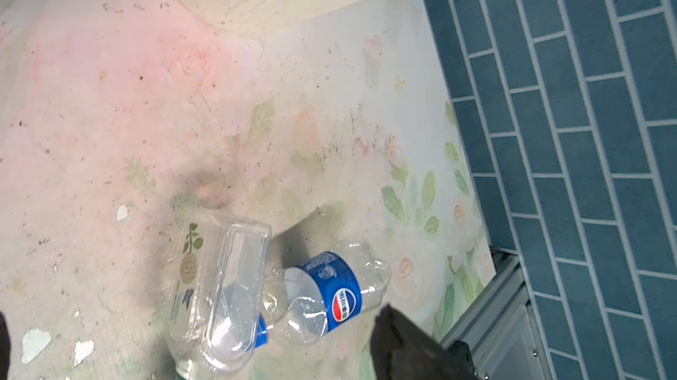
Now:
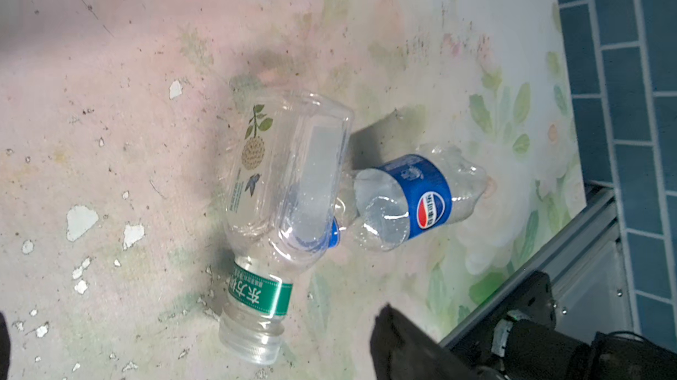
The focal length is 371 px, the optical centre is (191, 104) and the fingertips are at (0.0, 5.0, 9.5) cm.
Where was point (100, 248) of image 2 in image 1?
[52, 367]
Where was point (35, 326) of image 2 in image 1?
out of view
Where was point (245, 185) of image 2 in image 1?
[182, 298]
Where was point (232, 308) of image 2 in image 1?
out of view
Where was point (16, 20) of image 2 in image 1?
out of view
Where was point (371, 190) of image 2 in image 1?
[294, 290]
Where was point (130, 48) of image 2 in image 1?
[82, 181]
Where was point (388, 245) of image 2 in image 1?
[310, 340]
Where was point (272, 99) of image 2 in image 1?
[203, 220]
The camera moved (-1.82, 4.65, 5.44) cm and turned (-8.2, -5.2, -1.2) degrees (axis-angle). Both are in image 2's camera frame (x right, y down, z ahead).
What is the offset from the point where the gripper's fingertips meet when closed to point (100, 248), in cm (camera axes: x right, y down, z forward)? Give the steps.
Match in image 1: (52, 367)
Lens distortion: small, but non-square pixels can throw off triangulation
Depth ≈ 23.3 cm
Right of the camera ≈ -5.7 cm
Down from the camera ≈ 8.4 cm
Offset = (right, down, depth) - fingertips = (-5.7, 8.4, 23.3) - (0.0, 5.0, 9.5) = (-5.7, 3.4, 13.8) cm
Would closing now pinch that exact spot? no
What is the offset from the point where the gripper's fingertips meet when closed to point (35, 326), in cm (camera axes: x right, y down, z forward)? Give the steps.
Match in image 1: out of view, so can't triangulate
Depth ≈ 21.7 cm
Right of the camera ≈ -9.1 cm
Down from the camera ≈ 12.1 cm
Offset = (right, down, depth) - fingertips = (-9.1, 12.1, 21.7) - (0.0, 5.0, 9.5) = (-9.1, 7.1, 12.2) cm
Would closing now pinch that exact spot? no
